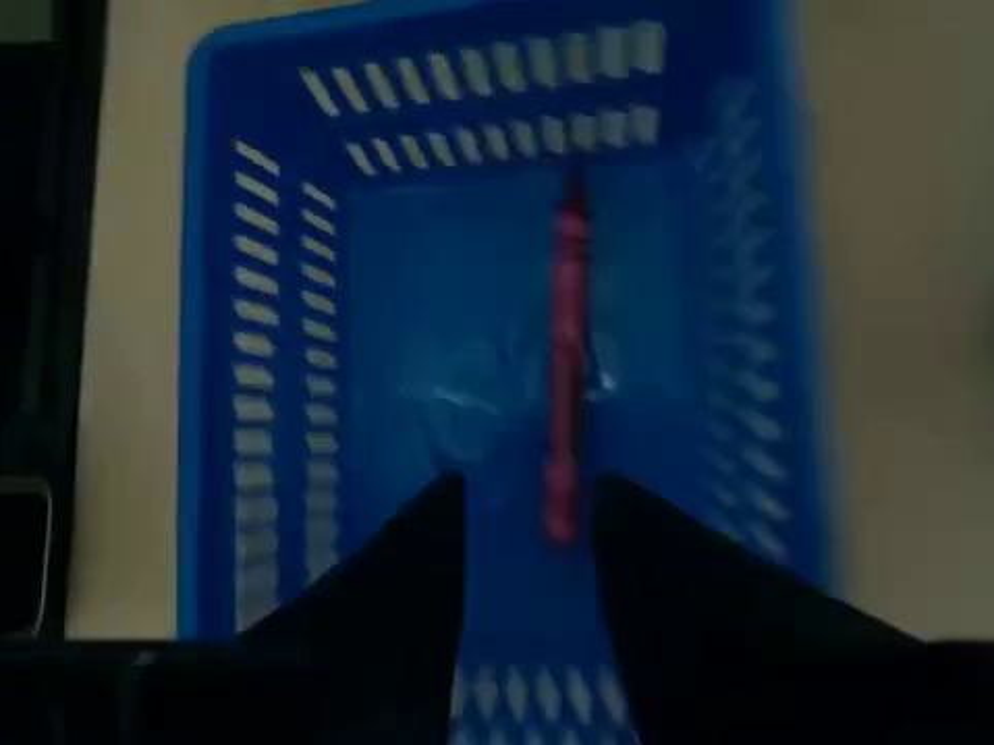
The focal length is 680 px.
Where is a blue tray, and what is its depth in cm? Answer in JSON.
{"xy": [395, 121], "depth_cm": 15.8}
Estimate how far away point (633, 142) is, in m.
0.163
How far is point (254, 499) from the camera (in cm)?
14.0
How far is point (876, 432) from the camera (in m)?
0.154
